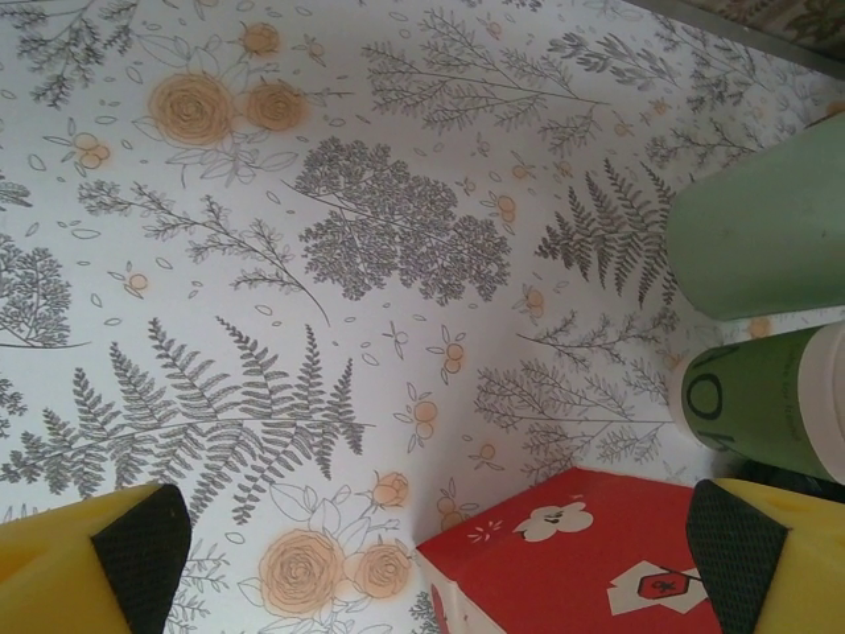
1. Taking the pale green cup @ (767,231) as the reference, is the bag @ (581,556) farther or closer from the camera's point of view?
closer
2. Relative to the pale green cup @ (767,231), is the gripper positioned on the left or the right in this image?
left
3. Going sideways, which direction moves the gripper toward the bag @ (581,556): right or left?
right
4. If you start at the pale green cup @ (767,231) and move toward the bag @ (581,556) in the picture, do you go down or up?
down
